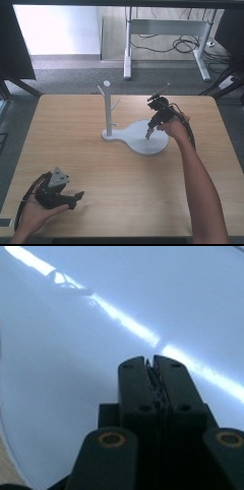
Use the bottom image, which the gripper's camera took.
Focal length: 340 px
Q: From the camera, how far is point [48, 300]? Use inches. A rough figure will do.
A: 7 inches
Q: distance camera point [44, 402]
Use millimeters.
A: 180 millimeters
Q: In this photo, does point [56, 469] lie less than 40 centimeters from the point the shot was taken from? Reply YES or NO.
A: YES
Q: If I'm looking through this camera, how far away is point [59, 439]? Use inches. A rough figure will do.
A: 7 inches
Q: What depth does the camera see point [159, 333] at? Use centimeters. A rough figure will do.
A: 18 centimeters
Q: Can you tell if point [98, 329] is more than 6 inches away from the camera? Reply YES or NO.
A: YES
